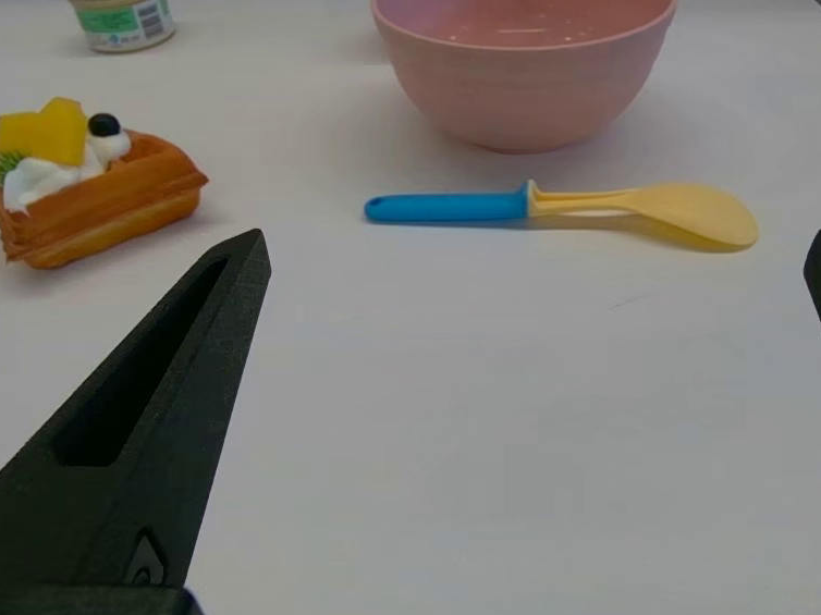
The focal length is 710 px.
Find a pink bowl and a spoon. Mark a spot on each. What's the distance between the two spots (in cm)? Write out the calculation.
Pink bowl: at (524, 26), depth ≈ 45.8 cm
Spoon: at (688, 206), depth ≈ 33.4 cm
Gap across the image ≈ 14.7 cm
Depth gap = 45.8 − 33.4 = 12.4 cm
Total distance = √(gap across the image² + depth gap²) = √(14.7² + 12.4²) = 19.2 cm
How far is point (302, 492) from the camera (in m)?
0.23
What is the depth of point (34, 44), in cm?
57.4
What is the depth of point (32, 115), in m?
0.33
